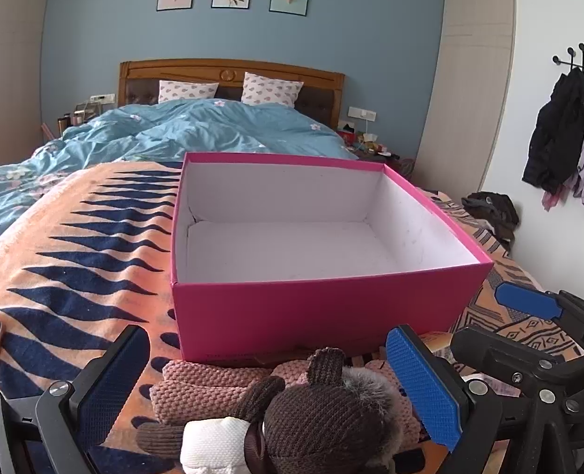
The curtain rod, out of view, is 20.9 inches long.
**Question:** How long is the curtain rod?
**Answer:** The curtain rod is 20.9 inches long.

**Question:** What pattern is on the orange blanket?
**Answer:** It has dark blue, wavy, pointed stripes.

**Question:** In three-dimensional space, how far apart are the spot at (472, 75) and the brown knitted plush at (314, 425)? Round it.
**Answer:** Around 2.4 meters, point to point.

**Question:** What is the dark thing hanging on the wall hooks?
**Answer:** A piece of clothing

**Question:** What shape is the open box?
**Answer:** Rectangular

